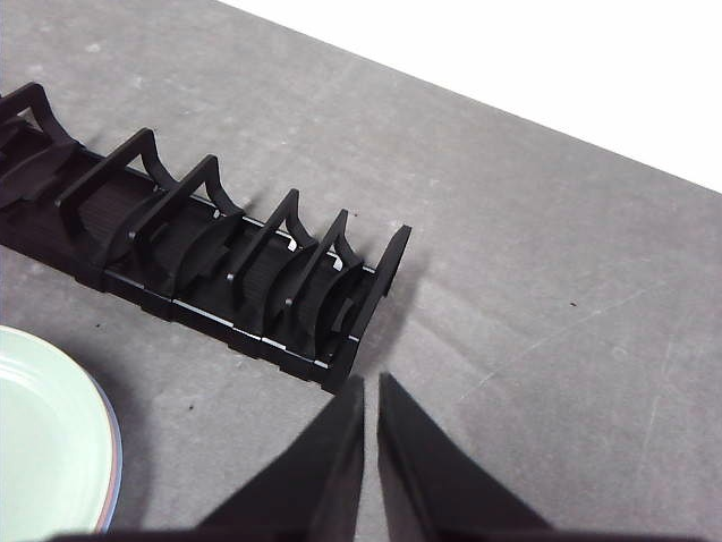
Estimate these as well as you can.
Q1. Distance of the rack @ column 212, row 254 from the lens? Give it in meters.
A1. approx. 0.414 meters

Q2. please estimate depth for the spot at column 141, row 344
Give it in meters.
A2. approx. 0.378 meters

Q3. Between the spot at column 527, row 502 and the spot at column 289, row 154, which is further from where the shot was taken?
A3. the spot at column 289, row 154

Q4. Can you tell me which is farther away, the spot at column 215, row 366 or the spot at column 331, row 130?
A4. the spot at column 331, row 130

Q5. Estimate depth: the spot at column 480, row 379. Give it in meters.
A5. approx. 0.413 meters

